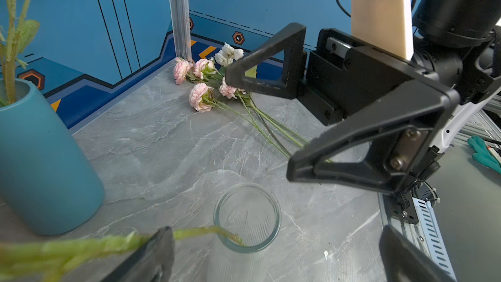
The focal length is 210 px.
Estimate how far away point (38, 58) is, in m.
0.408
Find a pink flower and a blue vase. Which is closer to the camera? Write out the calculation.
Pink flower: pixel (200, 94), depth ~ 57.8 cm
Blue vase: pixel (39, 172), depth ~ 26.8 cm
Compare the depths: 26.8 < 57.8
Answer: blue vase
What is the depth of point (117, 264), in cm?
32.0
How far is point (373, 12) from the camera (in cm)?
13.9
